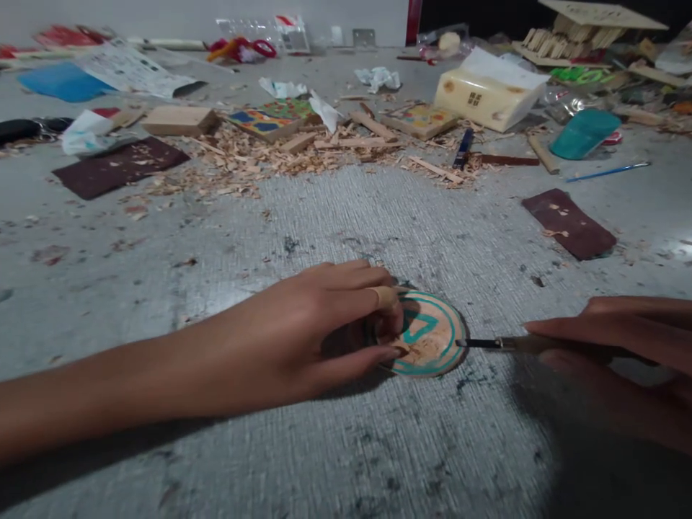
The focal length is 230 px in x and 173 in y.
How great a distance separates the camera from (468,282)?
199 mm

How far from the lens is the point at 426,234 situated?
0.23 m

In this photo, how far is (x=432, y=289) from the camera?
0.661 ft

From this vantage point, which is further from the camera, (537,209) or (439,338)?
(537,209)

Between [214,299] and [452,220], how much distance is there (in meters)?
0.25

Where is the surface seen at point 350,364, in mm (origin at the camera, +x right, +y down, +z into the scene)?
(4, 81, 139)

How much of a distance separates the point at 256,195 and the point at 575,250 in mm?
358

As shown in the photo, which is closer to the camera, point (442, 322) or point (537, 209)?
point (442, 322)

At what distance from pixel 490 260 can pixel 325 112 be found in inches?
13.49

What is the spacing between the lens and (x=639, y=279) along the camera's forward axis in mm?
173

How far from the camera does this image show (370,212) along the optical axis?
10.27 inches

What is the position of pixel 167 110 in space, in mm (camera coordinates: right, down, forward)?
(-227, -263, 367)

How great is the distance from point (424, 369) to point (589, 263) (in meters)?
0.22

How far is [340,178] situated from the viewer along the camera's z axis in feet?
0.98

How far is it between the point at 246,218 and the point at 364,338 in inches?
8.06

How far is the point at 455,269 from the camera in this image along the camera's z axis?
0.21m

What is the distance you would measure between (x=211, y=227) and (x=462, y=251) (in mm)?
258

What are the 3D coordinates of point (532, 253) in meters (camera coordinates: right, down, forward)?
(0.193, -0.008, 0.205)

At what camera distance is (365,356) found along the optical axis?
0.14m

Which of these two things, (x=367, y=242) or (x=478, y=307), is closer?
(x=478, y=307)

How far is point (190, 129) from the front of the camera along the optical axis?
0.36 meters
